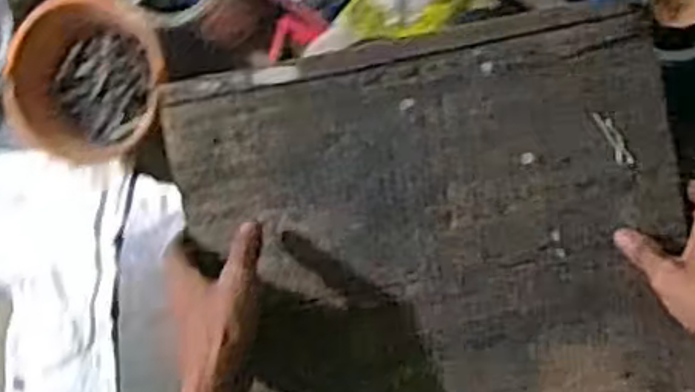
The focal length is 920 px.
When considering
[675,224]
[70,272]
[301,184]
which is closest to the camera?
[675,224]

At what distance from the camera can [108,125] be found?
1.530 meters

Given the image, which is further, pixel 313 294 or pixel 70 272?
pixel 70 272

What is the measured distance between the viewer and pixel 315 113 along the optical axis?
66.7 cm

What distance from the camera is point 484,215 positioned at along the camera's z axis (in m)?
0.642

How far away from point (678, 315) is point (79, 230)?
46.95 inches

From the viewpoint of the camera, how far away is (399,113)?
0.656 metres

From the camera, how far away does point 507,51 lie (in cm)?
63.9

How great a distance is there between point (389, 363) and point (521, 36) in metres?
0.247

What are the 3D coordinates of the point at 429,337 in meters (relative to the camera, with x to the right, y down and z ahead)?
(0.058, 0.099, 0.644)

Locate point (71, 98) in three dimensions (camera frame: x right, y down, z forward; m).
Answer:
(-0.434, -0.154, 1.533)

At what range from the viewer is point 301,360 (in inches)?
26.04

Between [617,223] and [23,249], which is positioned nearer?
[617,223]

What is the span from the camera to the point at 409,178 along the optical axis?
0.655m

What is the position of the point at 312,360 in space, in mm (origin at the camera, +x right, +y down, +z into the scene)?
(-25, 117, 660)

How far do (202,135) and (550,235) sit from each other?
0.853 feet

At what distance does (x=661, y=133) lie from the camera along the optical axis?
2.010ft

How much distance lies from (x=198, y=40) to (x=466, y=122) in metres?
0.844

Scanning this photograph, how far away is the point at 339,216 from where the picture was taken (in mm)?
664

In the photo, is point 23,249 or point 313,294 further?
point 23,249

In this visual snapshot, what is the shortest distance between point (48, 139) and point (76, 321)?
29.6 cm

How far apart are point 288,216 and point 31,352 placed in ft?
3.365

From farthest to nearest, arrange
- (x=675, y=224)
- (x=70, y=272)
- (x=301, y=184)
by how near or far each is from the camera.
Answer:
(x=70, y=272)
(x=301, y=184)
(x=675, y=224)
